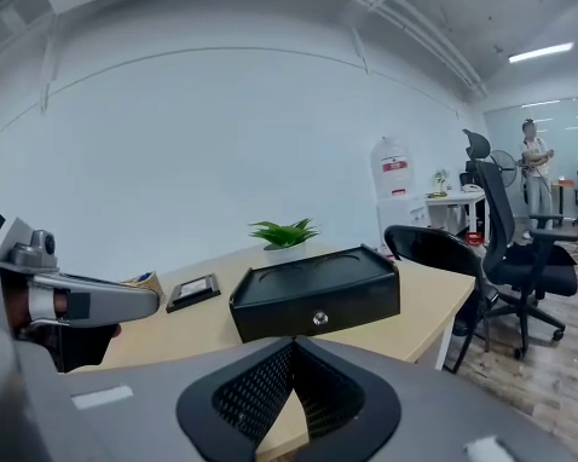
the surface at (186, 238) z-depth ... 0.925 meters
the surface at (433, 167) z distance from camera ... 1.794 meters
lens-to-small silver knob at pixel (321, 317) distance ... 0.227 meters
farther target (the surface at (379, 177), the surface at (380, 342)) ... The surface at (379, 177)
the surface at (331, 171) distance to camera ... 1.271 meters
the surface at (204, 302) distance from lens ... 0.419 meters
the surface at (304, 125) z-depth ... 1.180 meters
